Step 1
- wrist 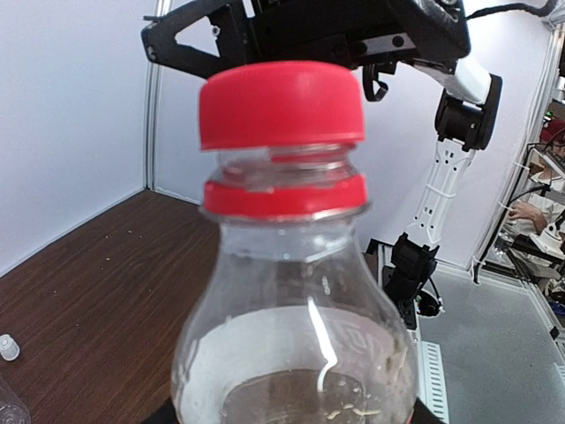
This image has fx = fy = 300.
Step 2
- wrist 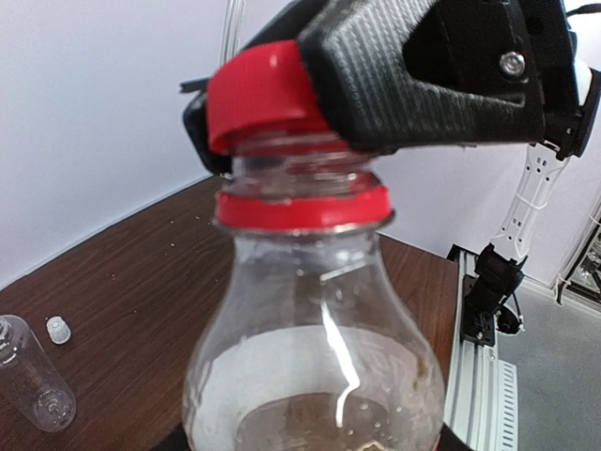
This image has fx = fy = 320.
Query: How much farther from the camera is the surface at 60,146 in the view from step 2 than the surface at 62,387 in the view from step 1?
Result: 168 millimeters.
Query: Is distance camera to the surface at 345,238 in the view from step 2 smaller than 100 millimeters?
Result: Yep.
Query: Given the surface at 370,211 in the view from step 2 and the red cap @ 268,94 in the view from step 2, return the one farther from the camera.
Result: The surface at 370,211 in the view from step 2.
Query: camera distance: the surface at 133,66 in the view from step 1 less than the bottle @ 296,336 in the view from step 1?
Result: Nope.
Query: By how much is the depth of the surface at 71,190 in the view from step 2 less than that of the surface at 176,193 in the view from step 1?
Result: 361 millimeters.
